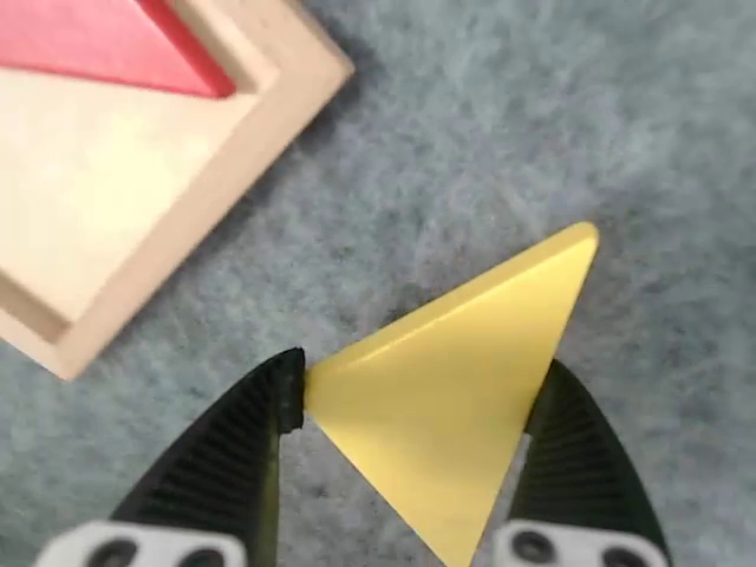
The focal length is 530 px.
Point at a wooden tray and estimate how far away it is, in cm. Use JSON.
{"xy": [122, 174], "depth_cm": 13.2}
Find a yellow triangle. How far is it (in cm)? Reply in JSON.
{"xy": [423, 402], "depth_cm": 12.2}
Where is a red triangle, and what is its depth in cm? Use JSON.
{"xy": [126, 41], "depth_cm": 10.8}
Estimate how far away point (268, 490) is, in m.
0.091
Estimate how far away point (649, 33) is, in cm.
10.9
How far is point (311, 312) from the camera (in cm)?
15.1
